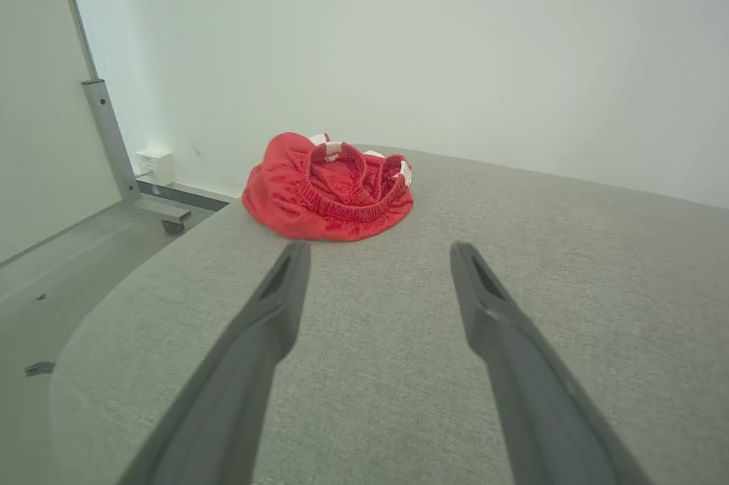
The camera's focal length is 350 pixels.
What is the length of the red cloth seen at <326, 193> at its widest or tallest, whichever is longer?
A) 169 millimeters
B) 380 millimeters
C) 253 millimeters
A) 169 millimeters
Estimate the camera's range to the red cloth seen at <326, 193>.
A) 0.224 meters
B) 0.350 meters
B) 0.350 meters
